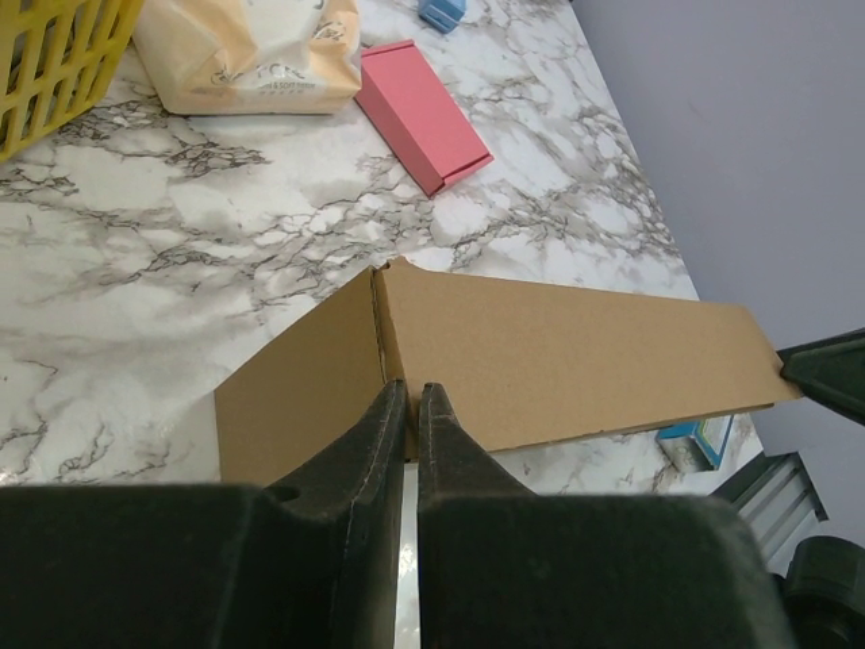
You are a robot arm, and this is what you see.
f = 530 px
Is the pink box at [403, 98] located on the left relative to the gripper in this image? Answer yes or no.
Yes.

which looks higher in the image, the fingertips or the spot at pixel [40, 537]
The fingertips.

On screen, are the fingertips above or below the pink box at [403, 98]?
Below.

